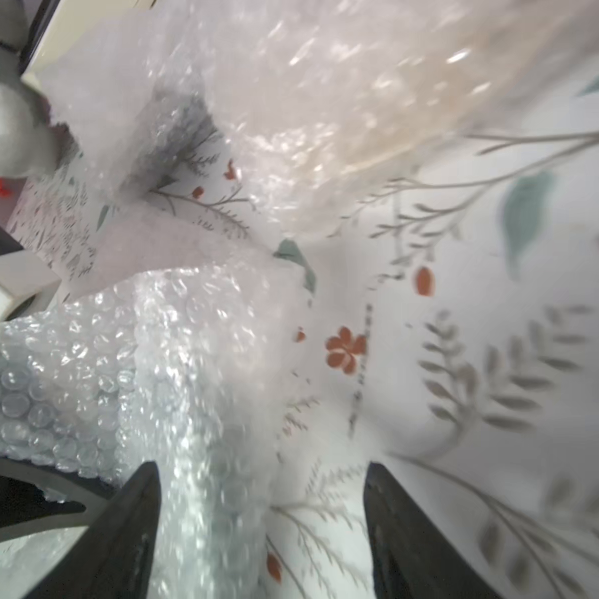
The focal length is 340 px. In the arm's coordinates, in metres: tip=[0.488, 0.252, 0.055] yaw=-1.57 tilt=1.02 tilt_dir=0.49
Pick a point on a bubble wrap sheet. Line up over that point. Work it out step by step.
Bubble wrap sheet: pixel (150, 371)
Going straight down, the gripper lands at: (324, 475)
Offset right in the image ~ -0.049 m
Offset up in the image ~ 0.033 m
Image right, in the arm's axes = (cos(yaw), sin(yaw)) = (cos(-1.57), sin(-1.57)) = (0.001, -1.000)
Image up, in the arm's axes = (-sin(yaw), cos(yaw)) = (1.000, 0.001)
Move = offset right * image right + offset up * image up = -0.049 * (0.001, -1.000) + 0.033 * (1.000, 0.001) = (0.033, 0.049) m
Goal = tip + move = (0.488, 0.252) + (0.033, 0.049) = (0.521, 0.301) m
Length of the move = sqrt(0.033**2 + 0.049**2) = 0.059 m
Already lined up (within 0.02 m)? 0.059 >= 0.02, so no
